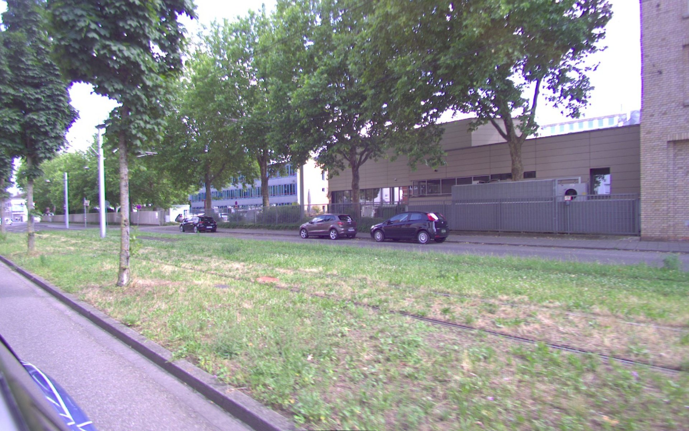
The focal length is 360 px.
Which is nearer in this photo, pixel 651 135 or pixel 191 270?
pixel 191 270

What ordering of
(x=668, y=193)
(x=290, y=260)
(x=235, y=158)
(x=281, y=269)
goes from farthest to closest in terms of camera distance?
(x=235, y=158) > (x=668, y=193) > (x=290, y=260) > (x=281, y=269)

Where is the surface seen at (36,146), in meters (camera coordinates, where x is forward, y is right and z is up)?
(13.03, -11.01, 2.38)

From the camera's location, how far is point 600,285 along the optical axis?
20.9ft

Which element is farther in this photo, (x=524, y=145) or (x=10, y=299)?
(x=524, y=145)

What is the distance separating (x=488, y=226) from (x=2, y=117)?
68.1 feet

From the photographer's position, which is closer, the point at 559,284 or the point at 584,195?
the point at 559,284

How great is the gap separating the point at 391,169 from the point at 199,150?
19402 mm

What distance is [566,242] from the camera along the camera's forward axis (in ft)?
49.0

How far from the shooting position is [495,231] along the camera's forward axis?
60.8ft

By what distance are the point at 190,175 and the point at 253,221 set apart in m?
13.2

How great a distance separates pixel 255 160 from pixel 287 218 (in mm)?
9178

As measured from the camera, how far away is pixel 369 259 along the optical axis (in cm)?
1064

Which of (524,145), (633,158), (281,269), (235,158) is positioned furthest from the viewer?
(235,158)

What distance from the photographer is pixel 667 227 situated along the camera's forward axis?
13.9 m

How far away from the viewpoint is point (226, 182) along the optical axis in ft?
145

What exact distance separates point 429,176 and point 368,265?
16.3 m

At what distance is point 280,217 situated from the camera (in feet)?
102

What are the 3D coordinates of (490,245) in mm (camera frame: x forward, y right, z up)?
(15177, 6419, -1305)

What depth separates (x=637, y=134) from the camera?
55.7ft

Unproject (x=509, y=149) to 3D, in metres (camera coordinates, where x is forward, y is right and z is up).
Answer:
(20.82, 9.89, 3.65)

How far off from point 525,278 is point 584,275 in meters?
1.33

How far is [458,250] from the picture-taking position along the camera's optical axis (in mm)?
13477
